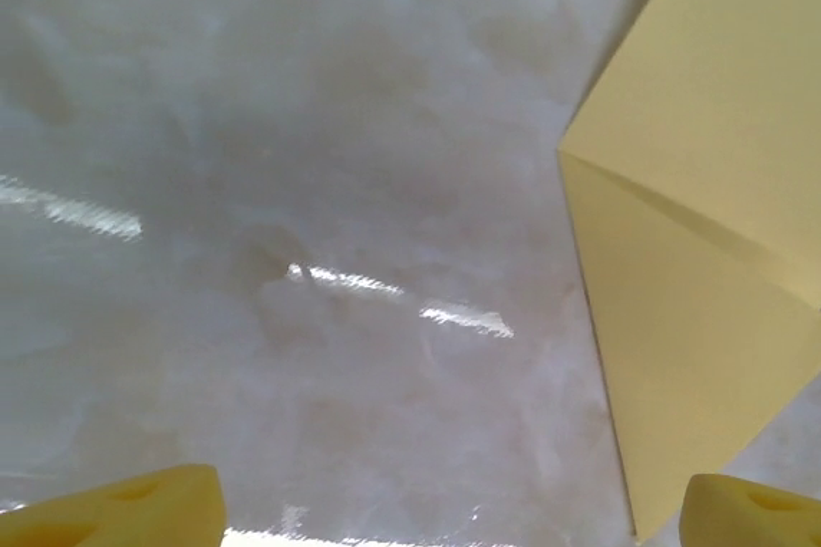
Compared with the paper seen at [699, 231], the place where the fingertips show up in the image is lower.
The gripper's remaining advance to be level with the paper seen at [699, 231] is 101 mm.
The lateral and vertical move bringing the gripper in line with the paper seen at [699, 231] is 78 mm right and 10 mm up.
